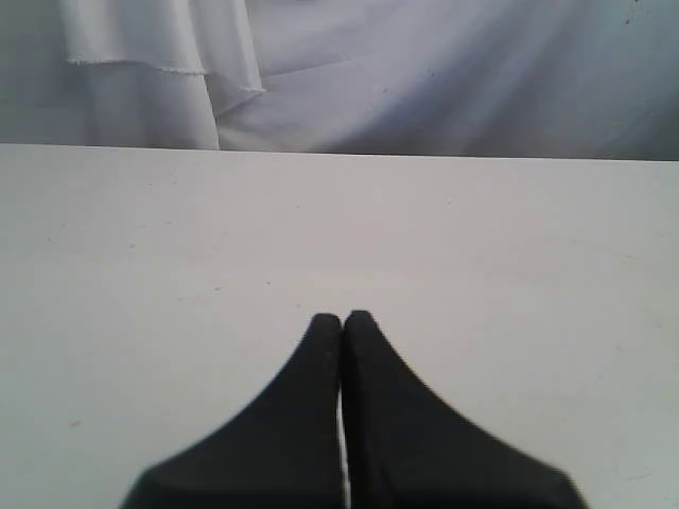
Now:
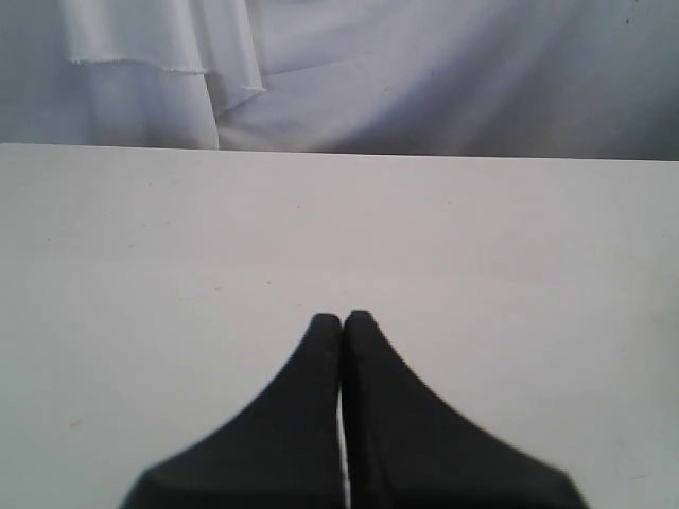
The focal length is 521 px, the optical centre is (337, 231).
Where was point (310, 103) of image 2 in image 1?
[309, 104]
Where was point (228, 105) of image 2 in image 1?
[228, 106]
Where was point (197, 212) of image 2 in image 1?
[197, 212]
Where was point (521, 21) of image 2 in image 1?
[521, 22]
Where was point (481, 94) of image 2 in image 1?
[480, 95]
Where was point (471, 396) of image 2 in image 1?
[471, 396]
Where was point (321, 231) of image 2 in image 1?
[321, 232]
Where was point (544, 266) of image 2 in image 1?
[544, 267]
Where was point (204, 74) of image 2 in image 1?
[203, 75]
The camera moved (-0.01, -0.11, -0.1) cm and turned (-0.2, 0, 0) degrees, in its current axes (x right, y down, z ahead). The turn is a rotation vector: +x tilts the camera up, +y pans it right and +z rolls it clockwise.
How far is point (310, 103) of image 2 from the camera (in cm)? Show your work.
Same point in image 1: (309, 104)
Lens distortion: small
Corrected for the turn = (309, 104) rotated by (0.2, 0, 0) degrees = (309, 102)
Parallax in x = 309 - 310 = -1 px, too small to triangulate
Estimated depth ≈ 88.3 cm
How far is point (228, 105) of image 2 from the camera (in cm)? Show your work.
Same point in image 1: (228, 106)
Lens distortion: small
Corrected for the turn = (228, 106) rotated by (0.2, 0, 0) degrees = (228, 104)
Parallax in y = 104 - 105 = -1 px, too small to triangulate
Estimated depth ≈ 90.0 cm
